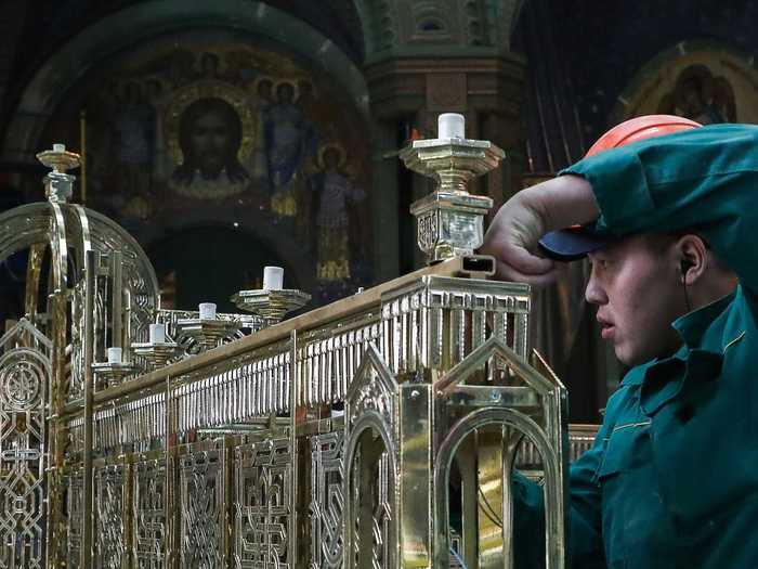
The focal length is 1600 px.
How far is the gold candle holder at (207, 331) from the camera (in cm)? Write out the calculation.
Opposite edges: (176, 328), (239, 327)
Actual size ≈ 20.5 cm
Apparent size = √((239 - 176)² + (328 - 327)²) = 63 px
Distance = focal length × actual size / apparent size = 1600 × 20.5 / 63 = 520.6 cm
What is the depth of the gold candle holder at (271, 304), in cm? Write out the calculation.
Opposite edges: (231, 300), (310, 300)
Actual size ≈ 22.9 cm
Apparent size = 310 - 231 = 79 px
Distance = focal length × actual size / apparent size = 1600 × 22.9 / 79 = 463.8 cm
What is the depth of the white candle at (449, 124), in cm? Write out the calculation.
Opposite edges: (437, 126), (465, 126)
Actual size ≈ 4.5 cm
Apparent size = 465 - 437 = 28 px
Distance = focal length × actual size / apparent size = 1600 × 4.5 / 28 = 257.1 cm
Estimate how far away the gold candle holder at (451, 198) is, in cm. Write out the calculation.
Opposite edges: (446, 112), (446, 259)
Actual size ≈ 23.6 cm
Apparent size = 259 - 112 = 147 px
Distance = focal length × actual size / apparent size = 1600 × 23.6 / 147 = 256.9 cm
